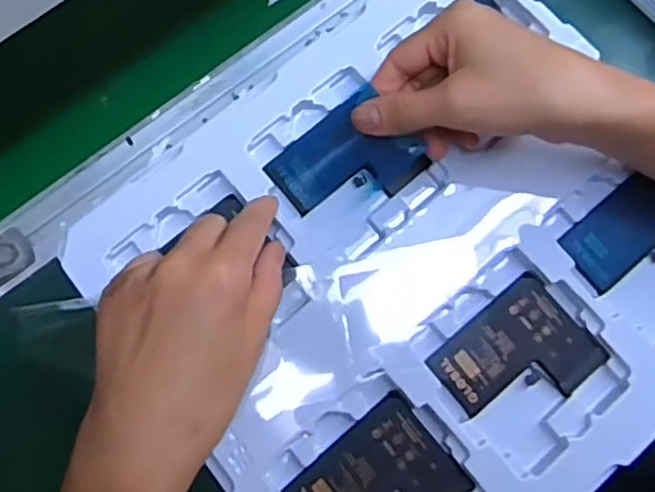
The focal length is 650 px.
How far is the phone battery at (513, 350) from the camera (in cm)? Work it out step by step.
Edges: (463, 408), (568, 314)
Real size ≈ 7.6 cm
Size in pixels = √((568 − 463)² + (408 − 314)²) = 141 px
Depth = focal length × real size / size in pixels = 650 × 7.6 / 141 = 35.0 cm
